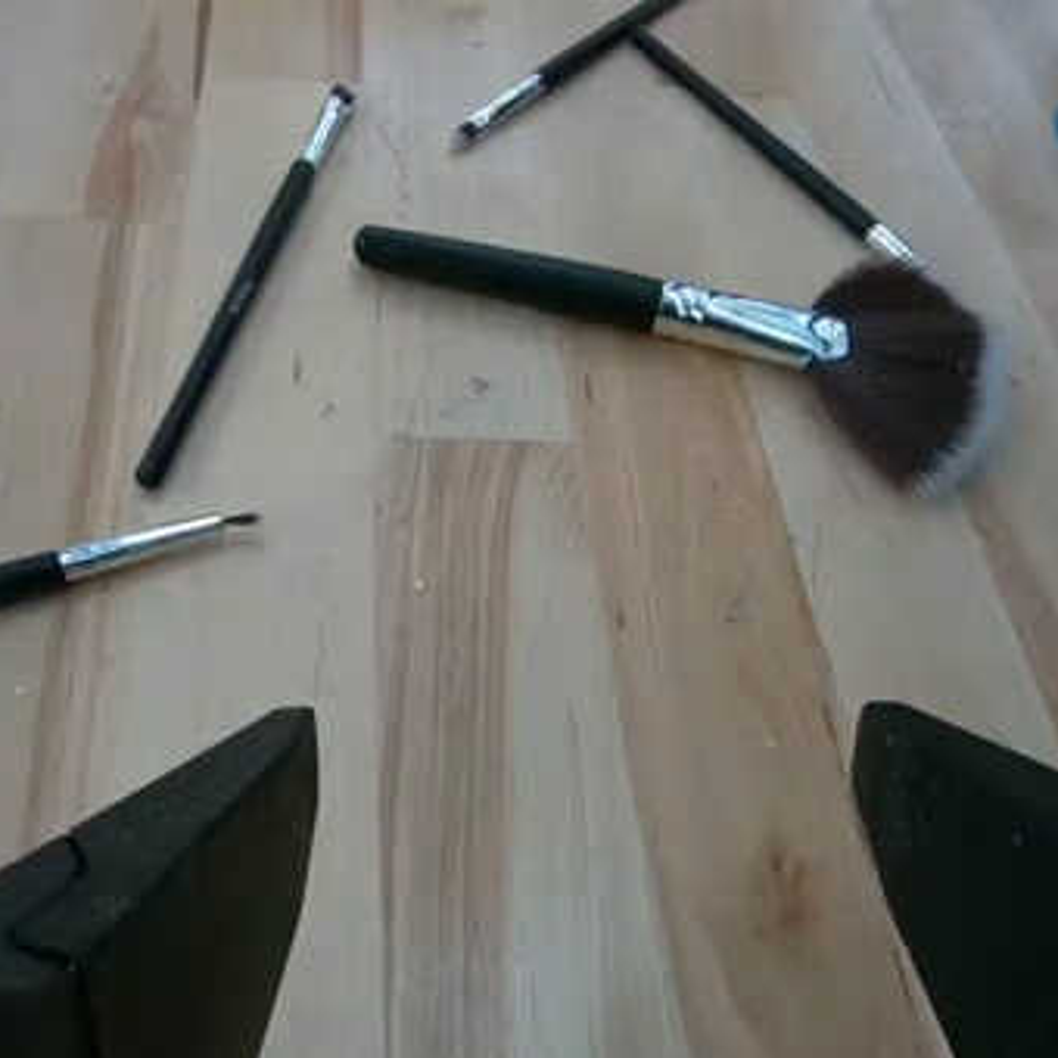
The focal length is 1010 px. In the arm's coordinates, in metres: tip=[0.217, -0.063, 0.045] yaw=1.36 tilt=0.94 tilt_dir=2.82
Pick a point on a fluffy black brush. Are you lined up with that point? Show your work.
Fluffy black brush: pixel (894, 346)
Going straight down, the gripper lands at: (508, 897)
Offset right in the image ≈ 0.087 m
Offset up in the image ≈ 0.123 m
Image right, in the arm's axes = (cos(yaw), sin(yaw)) = (cos(1.36), sin(1.36)) = (0.209, 0.978)
Image up, in the arm's axes = (-sin(yaw), cos(yaw)) = (-0.978, 0.209)
Move = offset right × image right + offset up × image up = 0.087 × (0.209, 0.978) + 0.123 × (-0.978, 0.209) = (-0.102, 0.111) m
Goal = tip + move = (0.217, -0.063) + (-0.102, 0.111) = (0.115, 0.048) m
Distance to move = √((-0.102)² + 0.111²) = 0.151 m
Lined up (within 0.02 m)? 0.151 ≥ 0.02, so no
